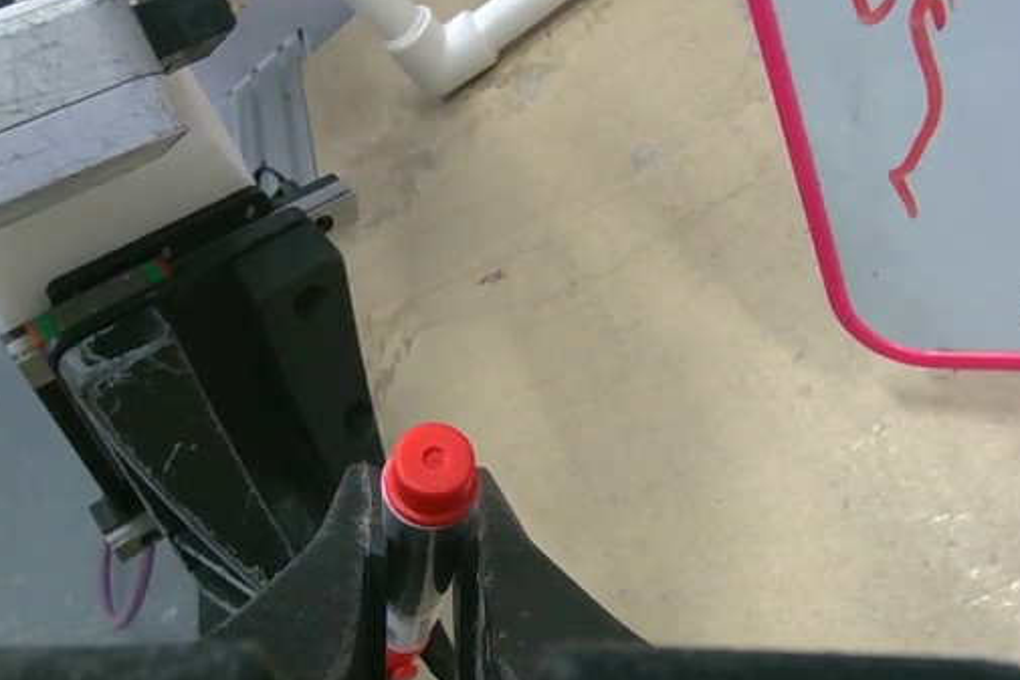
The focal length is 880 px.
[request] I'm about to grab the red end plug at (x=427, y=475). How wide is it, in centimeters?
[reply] 1.0 centimeters.
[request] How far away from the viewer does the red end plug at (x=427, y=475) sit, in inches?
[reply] 3.8 inches.
